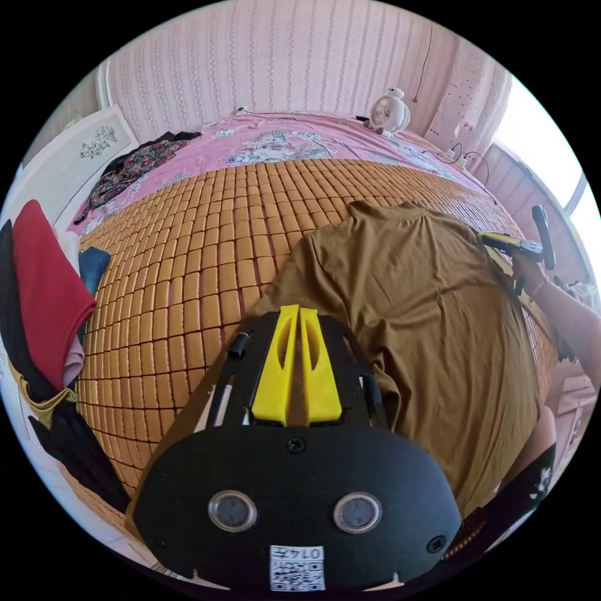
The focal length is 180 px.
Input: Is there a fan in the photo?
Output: Yes, a small white fan is near the wall.
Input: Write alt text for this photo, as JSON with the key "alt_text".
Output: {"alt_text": "Fisheye view of a gripper with yellow fingers over a brown garment laid on a tiled mat, with folded clothes to the left."}
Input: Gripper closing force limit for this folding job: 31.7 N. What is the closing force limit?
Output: The gripper's closing force limit is 31.7 N.
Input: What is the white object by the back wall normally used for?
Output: Blowing air to cool people
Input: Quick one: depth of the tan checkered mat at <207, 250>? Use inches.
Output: 7.6 inches
